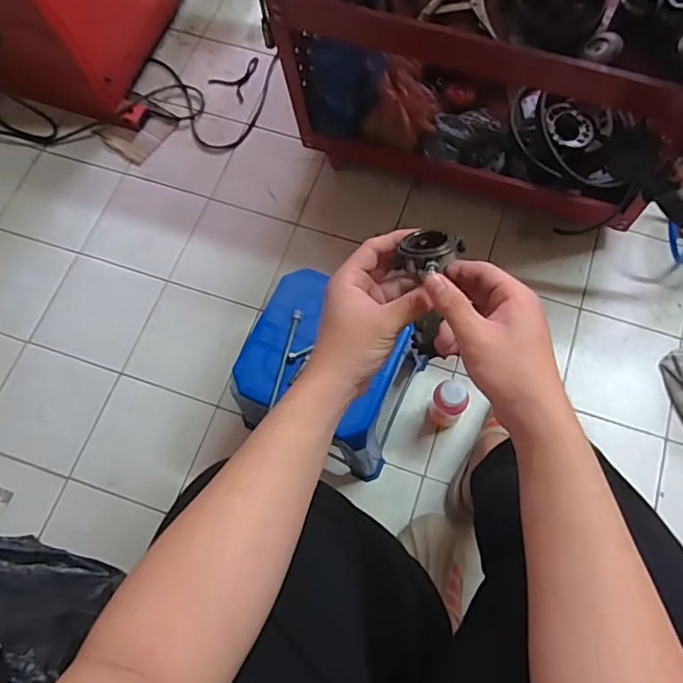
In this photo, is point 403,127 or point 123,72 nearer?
point 403,127

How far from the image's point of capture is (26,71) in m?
1.229

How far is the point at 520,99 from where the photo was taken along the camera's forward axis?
1.050 meters

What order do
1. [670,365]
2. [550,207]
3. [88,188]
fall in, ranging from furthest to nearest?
[88,188] → [550,207] → [670,365]

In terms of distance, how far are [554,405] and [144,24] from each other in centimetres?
143.9

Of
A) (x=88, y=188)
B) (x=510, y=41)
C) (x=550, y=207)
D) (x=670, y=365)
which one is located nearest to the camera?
(x=510, y=41)

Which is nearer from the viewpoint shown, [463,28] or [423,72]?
[463,28]

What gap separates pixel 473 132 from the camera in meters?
1.043

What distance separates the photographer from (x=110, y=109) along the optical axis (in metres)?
1.249

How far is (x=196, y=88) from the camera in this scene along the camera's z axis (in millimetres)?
1287

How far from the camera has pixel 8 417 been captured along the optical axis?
107.7cm

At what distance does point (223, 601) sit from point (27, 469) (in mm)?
830

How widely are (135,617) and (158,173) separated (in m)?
1.064

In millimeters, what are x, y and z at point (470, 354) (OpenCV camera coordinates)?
(95, 9, 381)

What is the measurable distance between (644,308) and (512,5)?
61.9 cm

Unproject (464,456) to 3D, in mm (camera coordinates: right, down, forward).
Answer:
(223, 205, 945)

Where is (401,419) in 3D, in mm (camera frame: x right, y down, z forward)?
(114, 141, 980)

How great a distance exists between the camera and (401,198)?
114.2cm

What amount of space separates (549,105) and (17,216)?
3.780 ft

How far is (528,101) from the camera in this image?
3.422 ft

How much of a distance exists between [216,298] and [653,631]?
94.2 centimetres

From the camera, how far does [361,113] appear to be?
1.023 metres
